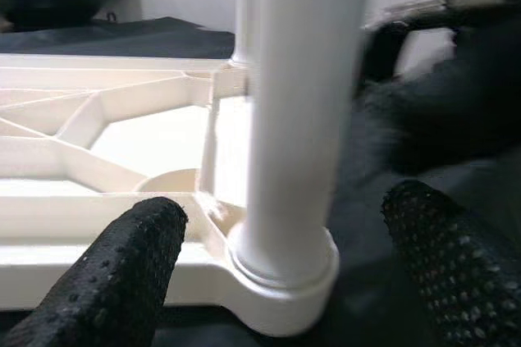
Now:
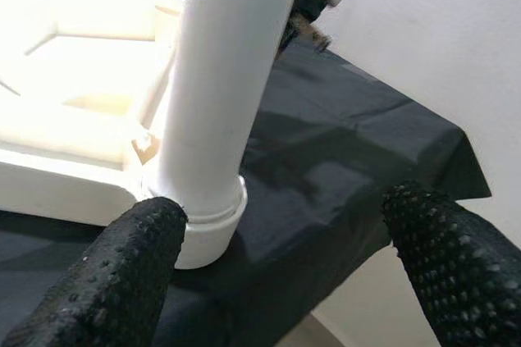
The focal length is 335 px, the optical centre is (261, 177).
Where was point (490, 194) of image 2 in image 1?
out of view
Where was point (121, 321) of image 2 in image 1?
on the gripper
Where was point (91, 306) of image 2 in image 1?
on the gripper
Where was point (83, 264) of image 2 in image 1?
on the gripper
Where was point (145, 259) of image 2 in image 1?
on the gripper
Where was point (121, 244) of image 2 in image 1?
on the gripper
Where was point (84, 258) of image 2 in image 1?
on the gripper
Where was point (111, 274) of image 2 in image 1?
on the gripper
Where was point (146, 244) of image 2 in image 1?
on the gripper
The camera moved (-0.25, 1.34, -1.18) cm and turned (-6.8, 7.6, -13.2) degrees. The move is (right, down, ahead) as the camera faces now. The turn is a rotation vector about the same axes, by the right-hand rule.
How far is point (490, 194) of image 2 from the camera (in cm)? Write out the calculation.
Same point in image 1: out of view, so can't triangulate
Estimated depth ≈ 56.5 cm
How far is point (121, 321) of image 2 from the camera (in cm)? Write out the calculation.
Same point in image 1: it moves with the camera, so can't triangulate
Estimated depth ≈ 6.0 cm
